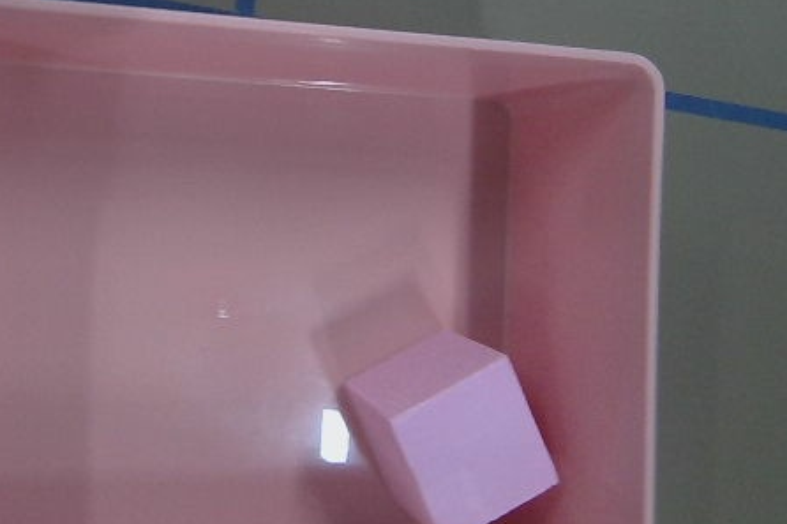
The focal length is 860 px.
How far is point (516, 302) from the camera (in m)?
0.419
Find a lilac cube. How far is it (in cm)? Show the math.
Position in the image: (443, 420)
Edge pixels: (408, 349), (496, 516)
Span in pixels = √((496 - 408)² + (516 - 349)²) = 189 px
Real span ≈ 8.1 cm
Depth = focal length · real span / span in pixels = 860 · 8.1 / 189 = 36.9 cm
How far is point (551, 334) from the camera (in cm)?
39.5
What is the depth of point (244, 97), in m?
0.407
